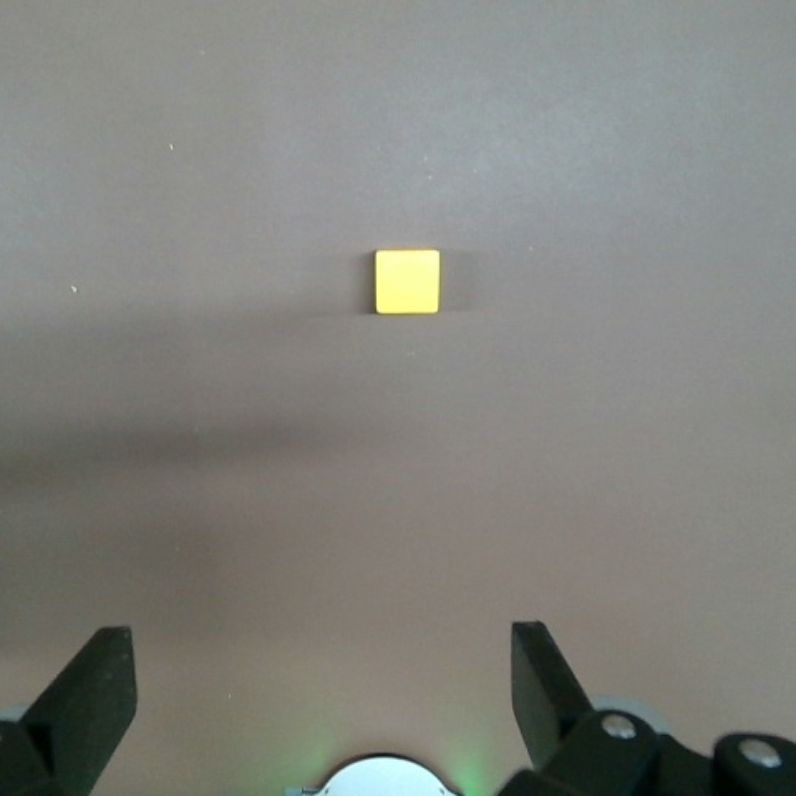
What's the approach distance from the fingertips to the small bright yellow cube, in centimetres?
about 37.6 cm
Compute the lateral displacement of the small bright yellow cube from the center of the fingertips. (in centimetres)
right by 4.8 cm
